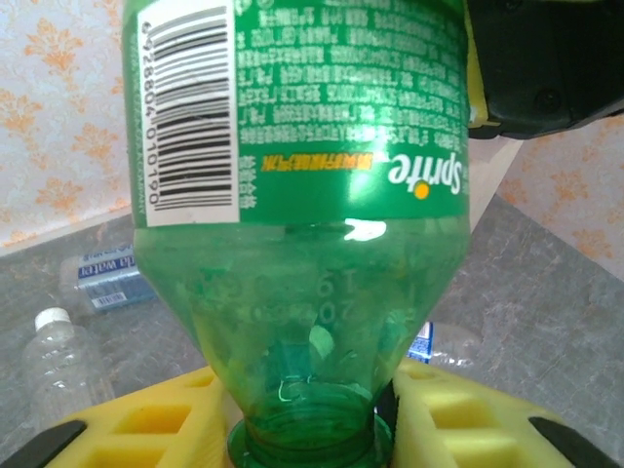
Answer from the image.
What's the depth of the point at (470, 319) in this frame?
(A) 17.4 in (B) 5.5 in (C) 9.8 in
A
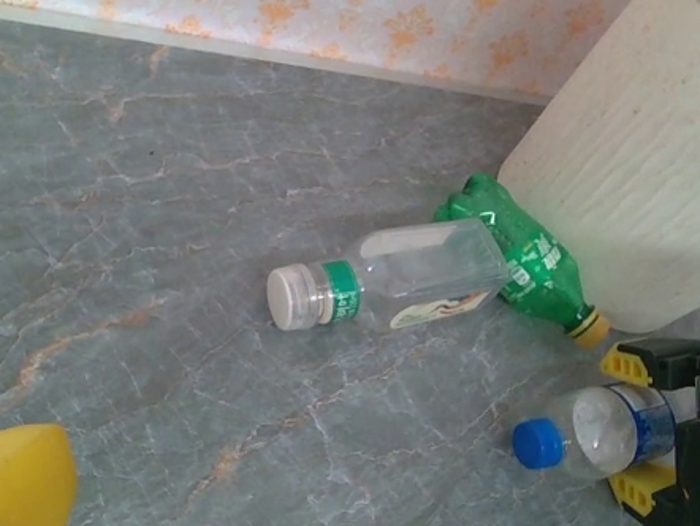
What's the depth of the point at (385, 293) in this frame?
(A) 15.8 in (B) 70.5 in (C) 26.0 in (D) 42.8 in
A
